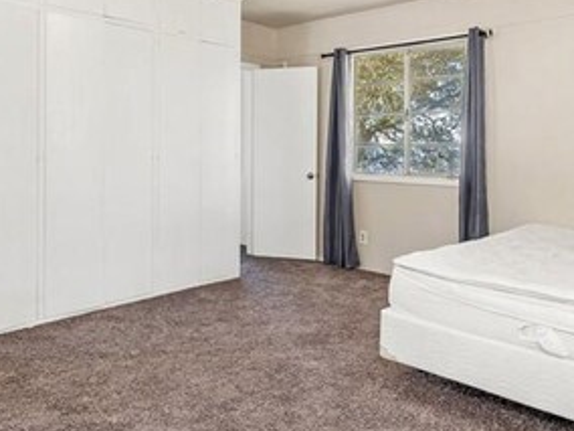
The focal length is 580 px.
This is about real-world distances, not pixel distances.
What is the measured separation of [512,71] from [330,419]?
3.18 m

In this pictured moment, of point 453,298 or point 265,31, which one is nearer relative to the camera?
point 453,298

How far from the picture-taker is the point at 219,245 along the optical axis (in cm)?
493

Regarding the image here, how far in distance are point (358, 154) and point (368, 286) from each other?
1.39m

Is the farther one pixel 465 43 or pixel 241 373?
pixel 465 43

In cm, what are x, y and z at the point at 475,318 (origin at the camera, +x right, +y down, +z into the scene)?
(83, 45, 253)

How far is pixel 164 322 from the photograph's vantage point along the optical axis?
12.6 feet

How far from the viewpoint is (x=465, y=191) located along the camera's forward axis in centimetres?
458

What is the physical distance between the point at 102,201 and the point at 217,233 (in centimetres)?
113

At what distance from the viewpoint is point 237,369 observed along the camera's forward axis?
3.06 meters

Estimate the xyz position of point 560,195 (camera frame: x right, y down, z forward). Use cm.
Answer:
(203, -16, 421)

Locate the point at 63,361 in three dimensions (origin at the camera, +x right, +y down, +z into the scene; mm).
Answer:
(-1199, 778, 3167)

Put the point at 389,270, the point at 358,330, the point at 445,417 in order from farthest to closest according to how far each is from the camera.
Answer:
1. the point at 389,270
2. the point at 358,330
3. the point at 445,417

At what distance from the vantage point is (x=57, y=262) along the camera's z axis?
3854 mm

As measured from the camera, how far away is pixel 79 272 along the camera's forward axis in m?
3.98

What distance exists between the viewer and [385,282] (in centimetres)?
502

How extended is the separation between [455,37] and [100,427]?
12.9 feet

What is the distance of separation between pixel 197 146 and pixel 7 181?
1.53 meters

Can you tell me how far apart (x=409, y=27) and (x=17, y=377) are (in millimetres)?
4055

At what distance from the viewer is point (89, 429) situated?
94.8 inches

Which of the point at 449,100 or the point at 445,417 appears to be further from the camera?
the point at 449,100

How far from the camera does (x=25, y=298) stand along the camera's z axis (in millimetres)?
3704

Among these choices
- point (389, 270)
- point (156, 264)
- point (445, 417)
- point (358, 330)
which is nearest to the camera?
point (445, 417)
